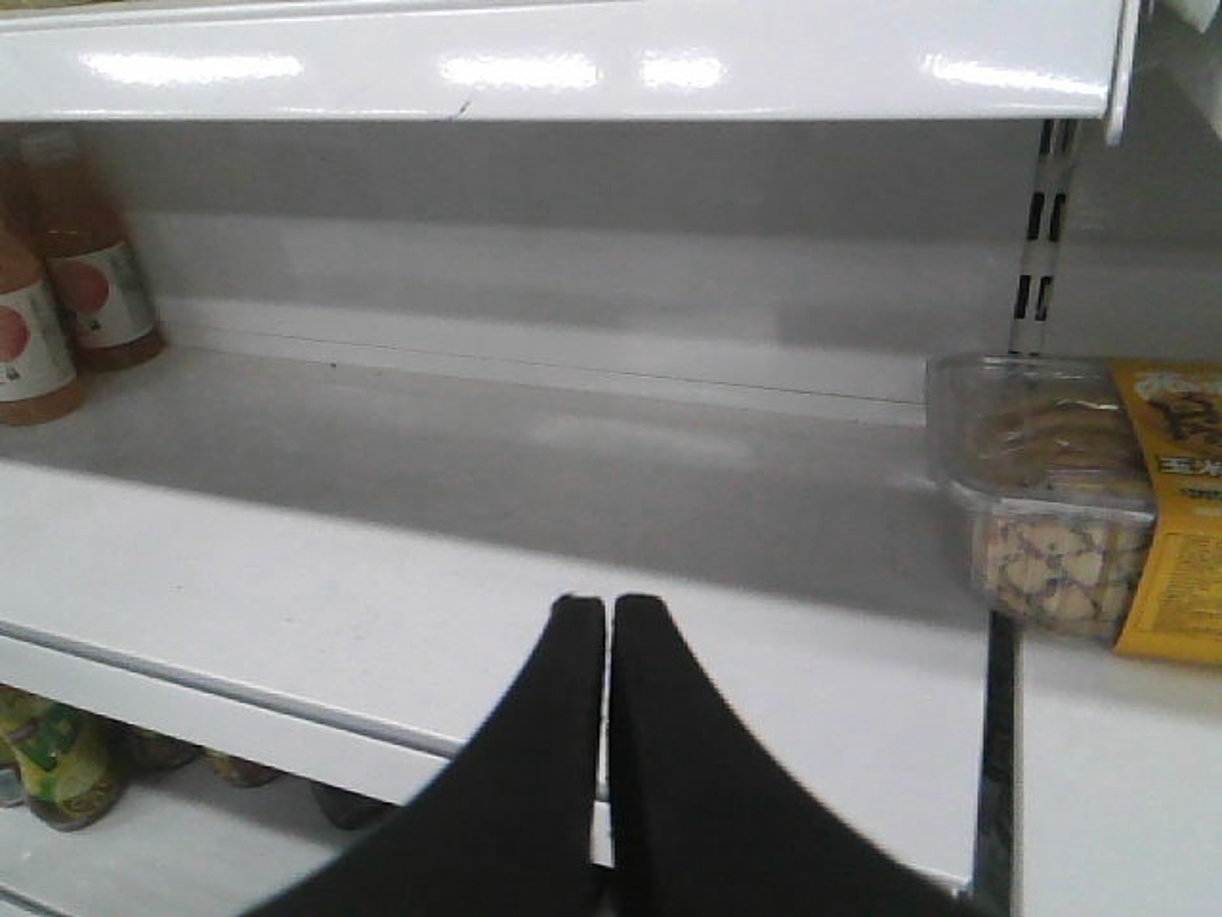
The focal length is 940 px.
Tip to tip, the snack box at (1072, 505) measures about 154 millimeters.
